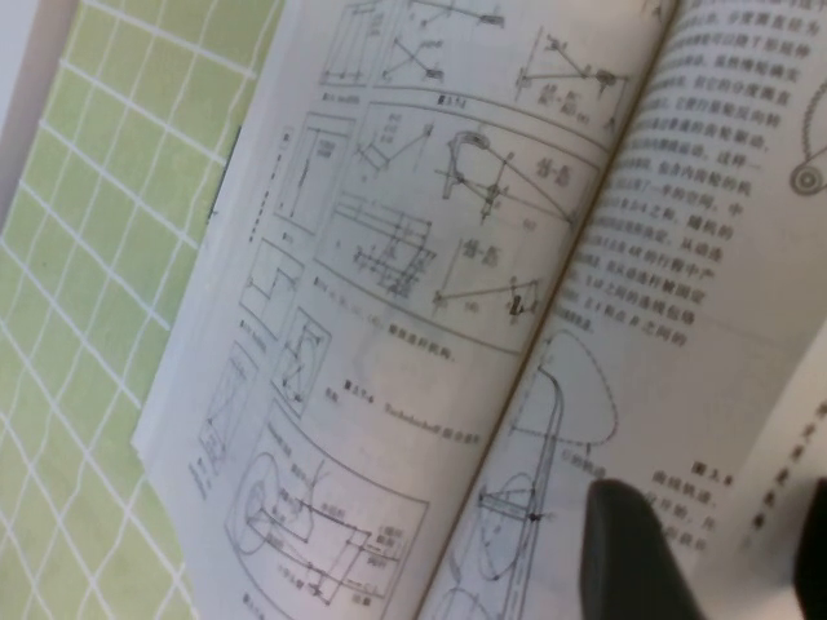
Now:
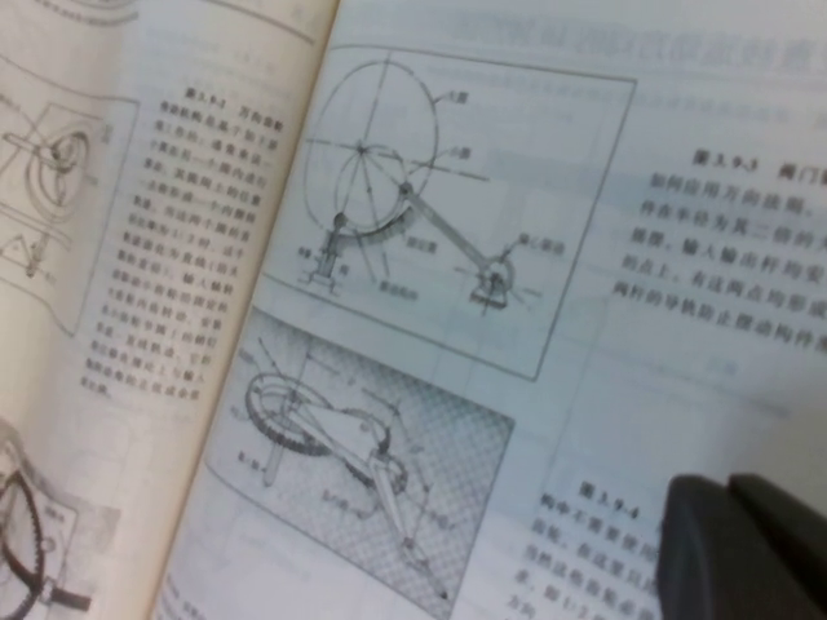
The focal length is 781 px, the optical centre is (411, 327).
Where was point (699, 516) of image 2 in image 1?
on the gripper
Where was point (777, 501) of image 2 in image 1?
on the gripper
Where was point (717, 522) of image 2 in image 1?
on the gripper
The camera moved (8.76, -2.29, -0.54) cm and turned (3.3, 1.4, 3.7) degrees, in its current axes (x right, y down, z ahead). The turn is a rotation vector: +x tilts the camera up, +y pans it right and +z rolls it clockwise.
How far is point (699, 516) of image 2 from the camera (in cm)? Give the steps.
Same point in image 1: it moves with the camera, so can't triangulate
Depth by eye ≈ 10.3 cm
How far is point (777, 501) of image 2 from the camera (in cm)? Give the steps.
Same point in image 1: it moves with the camera, so can't triangulate
Depth by eye ≈ 10.7 cm
